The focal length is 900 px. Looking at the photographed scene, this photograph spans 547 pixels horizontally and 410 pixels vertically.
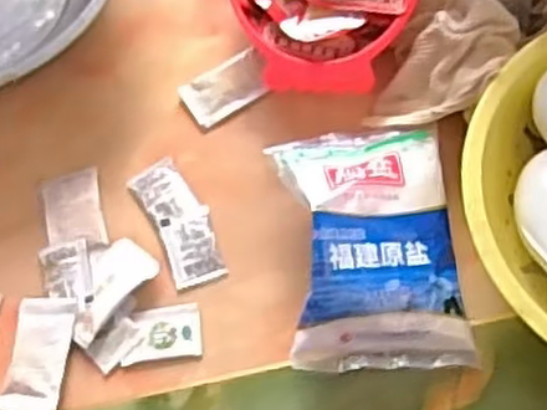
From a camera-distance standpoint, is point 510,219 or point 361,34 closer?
point 510,219

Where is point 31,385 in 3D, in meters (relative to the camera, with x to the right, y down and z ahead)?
(-0.150, 0.113, 0.581)

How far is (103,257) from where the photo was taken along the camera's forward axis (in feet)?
2.01

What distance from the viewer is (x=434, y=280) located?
557 millimetres

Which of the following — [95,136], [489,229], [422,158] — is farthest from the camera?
[95,136]

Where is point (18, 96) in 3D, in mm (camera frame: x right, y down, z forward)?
(-184, -79, 674)

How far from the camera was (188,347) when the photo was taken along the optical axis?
1.929 feet

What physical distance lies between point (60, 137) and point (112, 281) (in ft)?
0.40

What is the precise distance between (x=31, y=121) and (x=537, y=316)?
1.251 feet

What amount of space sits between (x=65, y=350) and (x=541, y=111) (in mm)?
340

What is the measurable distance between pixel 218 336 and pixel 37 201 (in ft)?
0.53

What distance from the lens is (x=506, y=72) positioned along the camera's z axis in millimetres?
567

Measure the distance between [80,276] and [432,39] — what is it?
28.6cm

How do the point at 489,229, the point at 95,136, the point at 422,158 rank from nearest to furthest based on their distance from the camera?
1. the point at 489,229
2. the point at 422,158
3. the point at 95,136

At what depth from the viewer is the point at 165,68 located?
2.211 feet

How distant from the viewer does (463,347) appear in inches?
21.81

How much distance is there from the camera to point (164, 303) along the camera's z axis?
1.986 ft

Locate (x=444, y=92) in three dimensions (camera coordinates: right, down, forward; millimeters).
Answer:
(117, -77, 610)

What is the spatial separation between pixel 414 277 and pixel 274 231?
114 mm

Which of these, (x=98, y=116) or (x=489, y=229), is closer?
(x=489, y=229)

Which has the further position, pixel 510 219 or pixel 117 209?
pixel 117 209

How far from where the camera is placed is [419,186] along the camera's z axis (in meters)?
0.58

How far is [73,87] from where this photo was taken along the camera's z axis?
0.67 m
